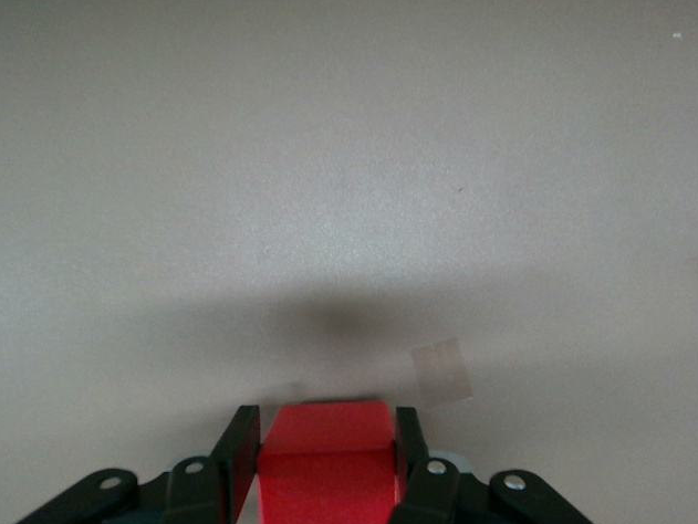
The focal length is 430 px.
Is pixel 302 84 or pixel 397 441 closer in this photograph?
pixel 397 441

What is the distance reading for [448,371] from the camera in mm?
199

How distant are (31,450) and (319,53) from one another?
0.229 m

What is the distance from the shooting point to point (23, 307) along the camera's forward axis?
19.9 cm

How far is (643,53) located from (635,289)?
11.3cm

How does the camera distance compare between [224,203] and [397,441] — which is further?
[224,203]

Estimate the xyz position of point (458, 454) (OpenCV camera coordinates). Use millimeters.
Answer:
(51, 89, 195)

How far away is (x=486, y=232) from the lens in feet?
0.659

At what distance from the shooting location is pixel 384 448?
14.6 cm

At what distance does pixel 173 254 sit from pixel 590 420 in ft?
0.692

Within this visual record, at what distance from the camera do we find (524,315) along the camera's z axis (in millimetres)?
200

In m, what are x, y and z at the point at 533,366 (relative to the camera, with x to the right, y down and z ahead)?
(0.087, 0.049, 0.199)

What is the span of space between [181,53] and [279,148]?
6.5 centimetres

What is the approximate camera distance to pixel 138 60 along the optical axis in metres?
0.202

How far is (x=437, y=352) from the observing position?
19.9 centimetres

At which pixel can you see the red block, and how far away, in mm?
[327, 462], 144 mm

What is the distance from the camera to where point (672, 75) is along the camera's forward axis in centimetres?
20.3

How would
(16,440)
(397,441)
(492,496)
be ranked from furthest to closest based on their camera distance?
(16,440) → (397,441) → (492,496)
